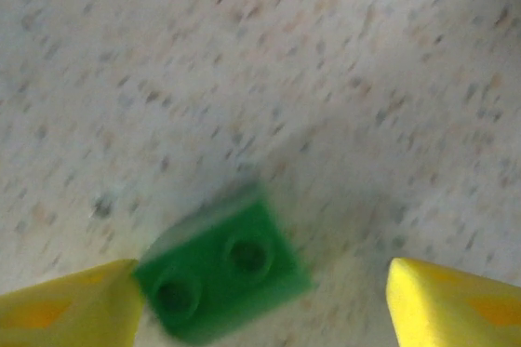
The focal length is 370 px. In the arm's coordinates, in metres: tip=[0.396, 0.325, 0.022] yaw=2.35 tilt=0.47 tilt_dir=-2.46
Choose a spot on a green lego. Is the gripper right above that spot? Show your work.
Green lego: at (223, 267)
Where the gripper would land: (264, 276)
Offset right in the image ≈ -0.009 m
Offset up in the image ≈ 0.009 m
Image right, in the arm's axes = (cos(yaw), sin(yaw)) = (cos(2.35), sin(2.35)) = (-0.703, 0.711)
Image up, in the arm's axes = (-sin(yaw), cos(yaw)) = (-0.711, -0.703)
Move = offset right × image right + offset up × image up = -0.009 × (-0.703, 0.711) + 0.009 × (-0.711, -0.703) = (0.000, -0.013) m
Target = tip + move = (0.396, 0.325) + (0.000, -0.013) = (0.396, 0.312) m
Length of the move = √(0.000² + (-0.013)²) = 0.013 m
Lined up (within 0.02 m)? 0.013 < 0.02, so yes
